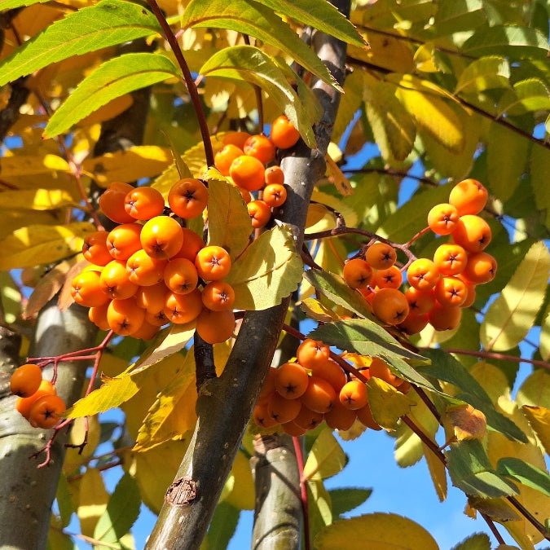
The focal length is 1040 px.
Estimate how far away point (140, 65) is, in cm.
27.0
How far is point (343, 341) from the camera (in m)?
0.25
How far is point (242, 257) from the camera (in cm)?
25.3
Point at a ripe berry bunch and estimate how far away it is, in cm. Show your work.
Pixel: (156, 266)
Edges: (105, 191), (209, 342)
Apparent size = √((209 − 105)² + (342 − 191)²) = 183 px
True size ≈ 4.5 cm
Depth = focal length × true size ÷ apparent size = 1040 × 4.5 ÷ 183 = 25.6 cm
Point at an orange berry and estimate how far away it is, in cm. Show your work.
Pixel: (161, 237)
Edges: (160, 216), (162, 259)
Apparent size = √((162 − 160)² + (259 − 216)²) = 43 px
True size ≈ 1.0 cm
Depth = focal length × true size ÷ apparent size = 1040 × 1.0 ÷ 43 = 24.2 cm
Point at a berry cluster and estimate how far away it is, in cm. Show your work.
Pixel: (319, 392)
Edges: (256, 405), (407, 382)
Apparent size = √((407 − 256)² + (405 − 382)²) = 153 px
True size ≈ 4.1 cm
Depth = focal length × true size ÷ apparent size = 1040 × 4.1 ÷ 153 = 27.9 cm
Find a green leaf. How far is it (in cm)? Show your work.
Pixel: (109, 86)
Edges: (44, 130), (166, 57)
Apparent size = √((166 − 44)² + (130 − 57)²) = 142 px
True size ≈ 3.7 cm
Depth = focal length × true size ÷ apparent size = 1040 × 3.7 ÷ 142 = 27.1 cm
